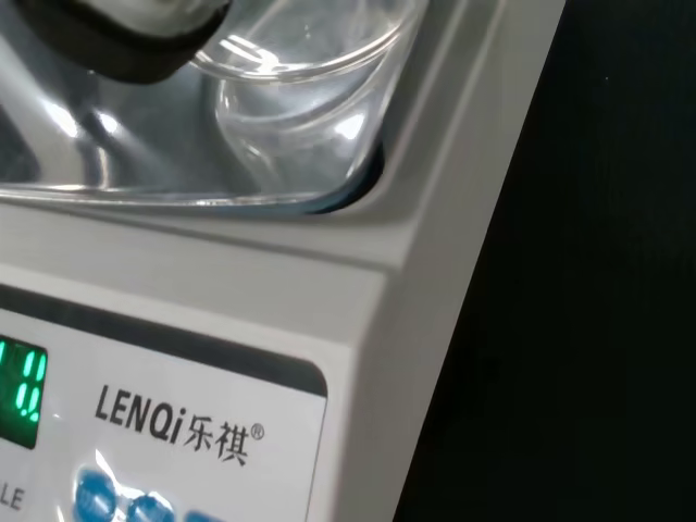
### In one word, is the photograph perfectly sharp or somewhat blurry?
Blurry

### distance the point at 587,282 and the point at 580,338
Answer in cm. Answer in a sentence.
The estimated distance from the point at 580,338 to the point at 587,282 is 1.7 cm.

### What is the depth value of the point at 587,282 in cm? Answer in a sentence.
The picture puts the point at 587,282 at a depth of 18.1 cm.

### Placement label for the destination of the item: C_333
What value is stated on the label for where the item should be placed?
C_333

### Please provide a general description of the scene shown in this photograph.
A pale electronic device with a shiny metal tray on top occupies the left and centre of the view, with clear, rounded transparent material resting on the tray. Its front panel carries printed branding, part of a lit display and some blue buttons. The right side of the view is a plain, very dark surface, and a dark rounded object intrudes at the upper left.

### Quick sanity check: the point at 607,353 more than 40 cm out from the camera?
no

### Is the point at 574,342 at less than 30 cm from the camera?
yes

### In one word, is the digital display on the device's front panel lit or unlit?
Lit

